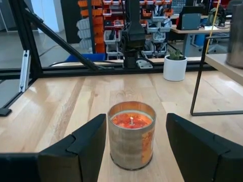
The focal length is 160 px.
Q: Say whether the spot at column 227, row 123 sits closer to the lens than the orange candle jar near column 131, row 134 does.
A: No
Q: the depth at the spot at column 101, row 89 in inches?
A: 20.4 in
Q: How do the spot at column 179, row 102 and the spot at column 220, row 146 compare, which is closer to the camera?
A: The spot at column 220, row 146
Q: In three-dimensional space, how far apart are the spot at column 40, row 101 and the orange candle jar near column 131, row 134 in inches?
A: 13.5 in
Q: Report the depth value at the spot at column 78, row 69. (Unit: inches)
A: 24.9 in
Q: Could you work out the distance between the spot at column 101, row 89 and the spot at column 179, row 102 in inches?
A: 9.3 in
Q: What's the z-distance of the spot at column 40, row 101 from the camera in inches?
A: 18.2 in
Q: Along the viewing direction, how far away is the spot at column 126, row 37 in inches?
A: 21.8 in
